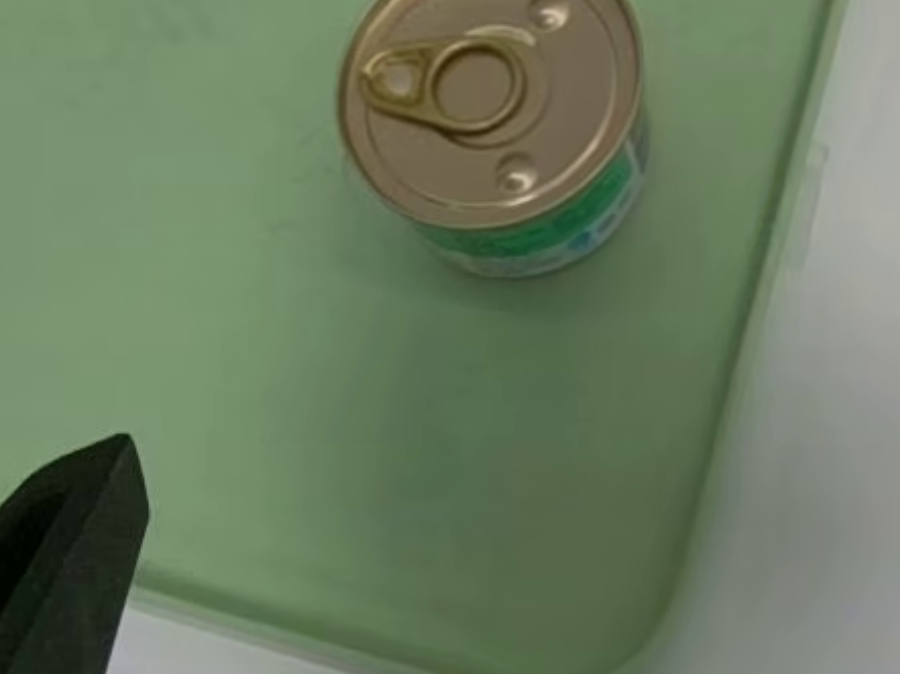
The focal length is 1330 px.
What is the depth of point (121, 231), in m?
0.33
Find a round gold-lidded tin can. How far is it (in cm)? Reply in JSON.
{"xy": [495, 64], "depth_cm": 28.0}
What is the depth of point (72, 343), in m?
0.33
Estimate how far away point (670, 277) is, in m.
0.30
